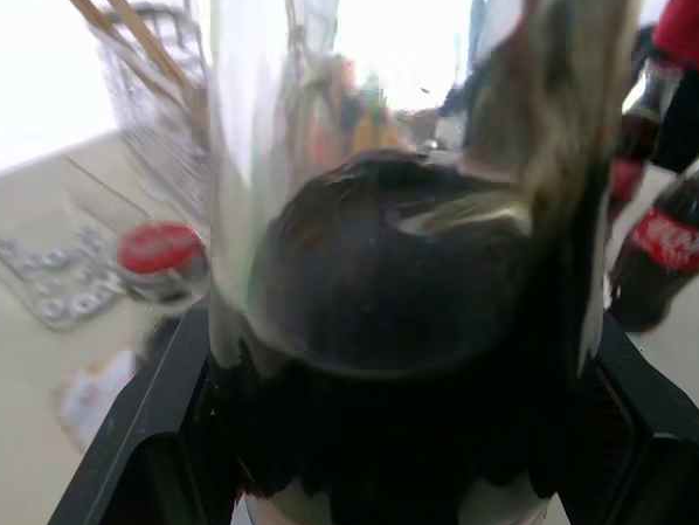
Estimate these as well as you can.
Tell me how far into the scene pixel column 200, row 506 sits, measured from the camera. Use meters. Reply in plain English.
The image puts pixel column 200, row 506 at a depth of 0.064 meters.
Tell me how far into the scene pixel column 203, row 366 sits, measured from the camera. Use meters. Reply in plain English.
The image puts pixel column 203, row 366 at a depth of 0.066 meters.
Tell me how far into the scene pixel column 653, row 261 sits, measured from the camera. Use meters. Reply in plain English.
The image puts pixel column 653, row 261 at a depth of 0.344 meters.
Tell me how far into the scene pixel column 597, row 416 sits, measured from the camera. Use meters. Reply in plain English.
The image puts pixel column 597, row 416 at a depth of 0.066 meters.
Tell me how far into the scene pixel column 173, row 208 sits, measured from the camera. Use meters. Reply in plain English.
The image puts pixel column 173, row 208 at a depth of 0.455 meters.
